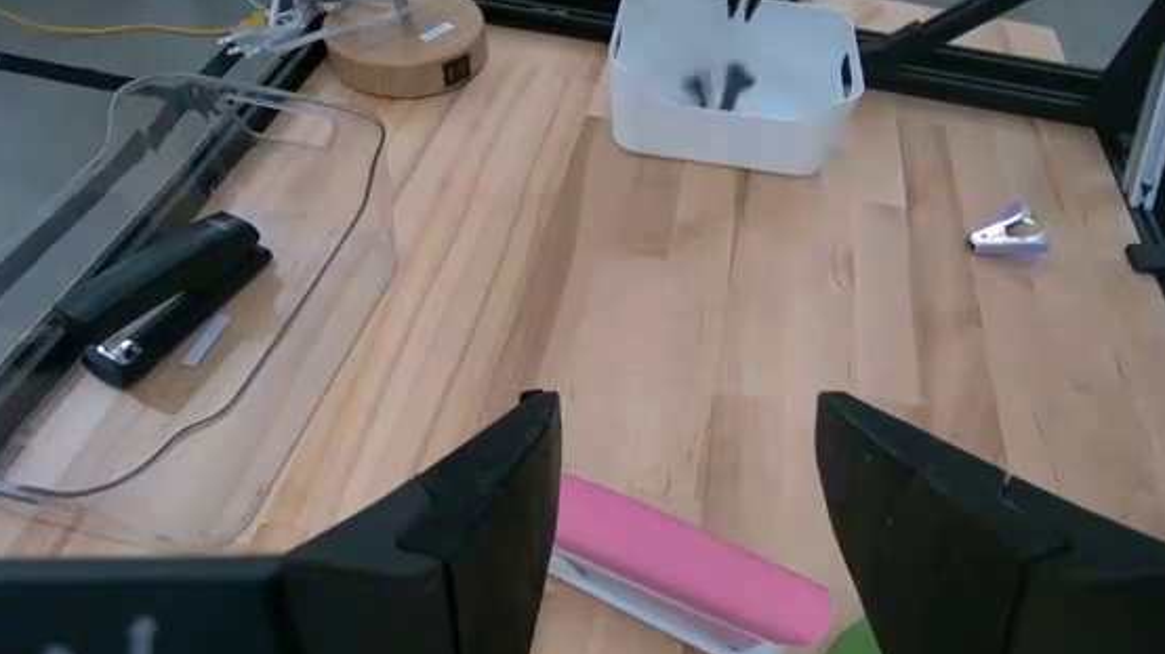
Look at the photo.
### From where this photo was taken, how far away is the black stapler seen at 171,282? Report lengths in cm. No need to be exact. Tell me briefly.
Depth: 40 cm.

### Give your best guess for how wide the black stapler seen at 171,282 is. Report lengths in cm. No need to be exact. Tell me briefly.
The black stapler seen at 171,282: about 6 cm.

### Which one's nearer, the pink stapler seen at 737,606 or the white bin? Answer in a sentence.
The nearer one is the pink stapler.

